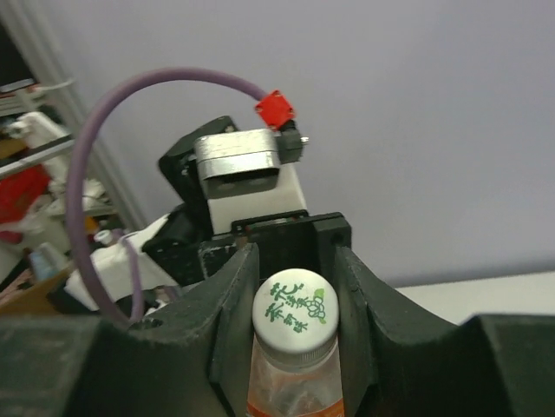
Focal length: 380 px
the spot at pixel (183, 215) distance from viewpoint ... 14.2 in.
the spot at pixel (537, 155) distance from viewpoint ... 23.2 in.
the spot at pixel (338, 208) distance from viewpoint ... 27.2 in.
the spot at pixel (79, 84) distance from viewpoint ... 23.5 in.
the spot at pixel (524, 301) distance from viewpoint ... 27.4 in.
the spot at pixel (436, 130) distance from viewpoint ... 22.9 in.
